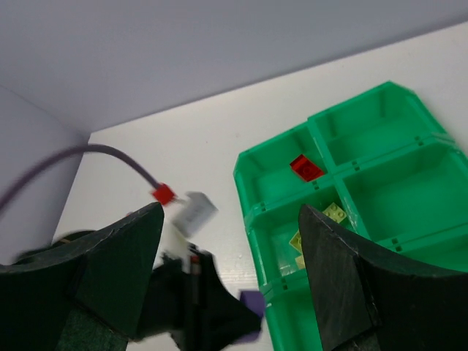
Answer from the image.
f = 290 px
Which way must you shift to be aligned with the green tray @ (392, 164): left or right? right
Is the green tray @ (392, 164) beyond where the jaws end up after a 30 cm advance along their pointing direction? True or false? false
